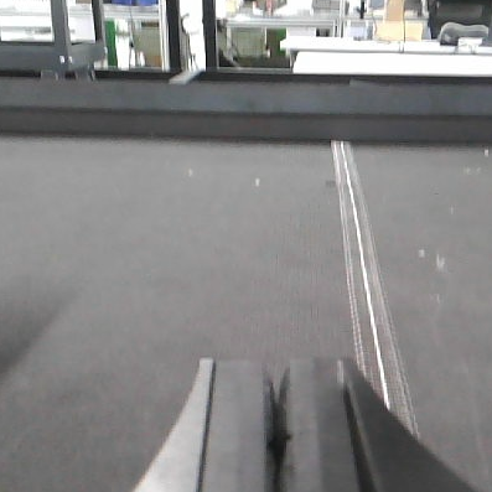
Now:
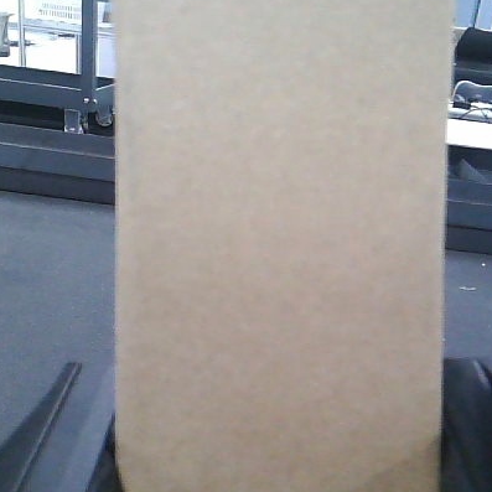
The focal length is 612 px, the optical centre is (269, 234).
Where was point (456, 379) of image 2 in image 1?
on the gripper
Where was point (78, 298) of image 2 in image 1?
[61, 205]
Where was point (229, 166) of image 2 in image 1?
out of view
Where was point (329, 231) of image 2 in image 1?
out of view
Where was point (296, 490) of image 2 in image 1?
out of view
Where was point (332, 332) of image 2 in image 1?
out of view
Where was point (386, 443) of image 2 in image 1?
out of view
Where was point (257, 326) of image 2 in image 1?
out of view
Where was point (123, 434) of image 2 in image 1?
out of view
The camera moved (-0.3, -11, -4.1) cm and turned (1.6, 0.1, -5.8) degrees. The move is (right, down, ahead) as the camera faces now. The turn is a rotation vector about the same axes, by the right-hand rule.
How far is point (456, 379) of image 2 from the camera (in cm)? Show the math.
Same point in image 1: it moves with the camera, so can't triangulate
Estimated depth: about 9.9 cm
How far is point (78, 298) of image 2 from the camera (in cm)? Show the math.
Same point in image 1: (61, 205)
Lens distortion: small
Without the rotation = (61, 205) rotated by (-1.6, -0.1, 5.8) degrees = (63, 201)
Shift in y = 201 - 298 = -97 px
Pixels from centre = 201 - 234 = -33 px
Depth = (focal length * move down - pixels from centre * move ahead) / shift = (612 * (-11) - (-33) * (-4.1)) / (-97) = (-6732 - 135.3) / (-97) = -6867.3 / (-97) = 70.8 cm
